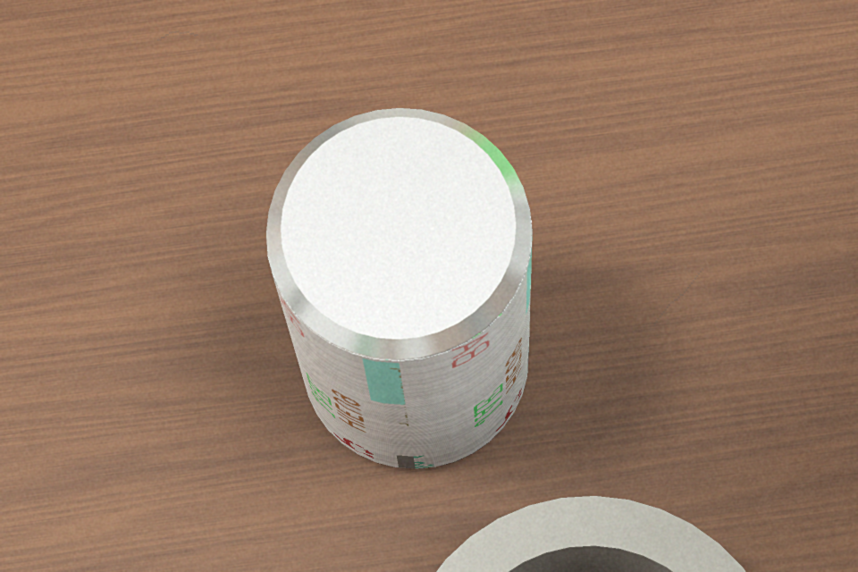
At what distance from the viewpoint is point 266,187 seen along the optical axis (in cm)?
73.9

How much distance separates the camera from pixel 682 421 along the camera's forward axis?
0.713m

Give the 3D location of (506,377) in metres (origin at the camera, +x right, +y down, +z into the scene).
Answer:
(0.021, 0.025, 0.663)

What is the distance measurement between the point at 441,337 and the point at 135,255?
0.544ft

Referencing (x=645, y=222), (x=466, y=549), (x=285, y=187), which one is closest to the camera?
(x=285, y=187)

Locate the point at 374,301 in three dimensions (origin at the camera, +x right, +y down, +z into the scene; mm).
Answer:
(-13, 4, 599)

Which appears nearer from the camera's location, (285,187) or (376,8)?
(285,187)

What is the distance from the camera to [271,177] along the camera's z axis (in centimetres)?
74.0

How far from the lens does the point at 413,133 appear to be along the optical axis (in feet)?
2.008

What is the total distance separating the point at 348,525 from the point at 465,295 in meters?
0.131

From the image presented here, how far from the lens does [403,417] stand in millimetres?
652

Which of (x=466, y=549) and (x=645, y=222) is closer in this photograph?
(x=466, y=549)

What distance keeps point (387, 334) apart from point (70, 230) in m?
0.174

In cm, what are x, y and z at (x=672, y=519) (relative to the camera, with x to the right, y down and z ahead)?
(6.5, 6.2, 65.5)

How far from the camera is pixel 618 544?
65.4cm

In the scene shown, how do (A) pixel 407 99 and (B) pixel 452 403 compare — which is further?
(A) pixel 407 99

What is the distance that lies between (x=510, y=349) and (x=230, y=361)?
11.3cm

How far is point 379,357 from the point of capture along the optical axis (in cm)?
59.9

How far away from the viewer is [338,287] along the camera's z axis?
0.600 meters

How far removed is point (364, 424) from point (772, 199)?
0.496ft

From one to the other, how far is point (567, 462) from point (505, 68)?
12.5 cm

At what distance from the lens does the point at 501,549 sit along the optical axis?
2.146ft

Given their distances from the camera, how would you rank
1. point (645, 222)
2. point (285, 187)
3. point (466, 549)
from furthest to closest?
point (645, 222) → point (466, 549) → point (285, 187)
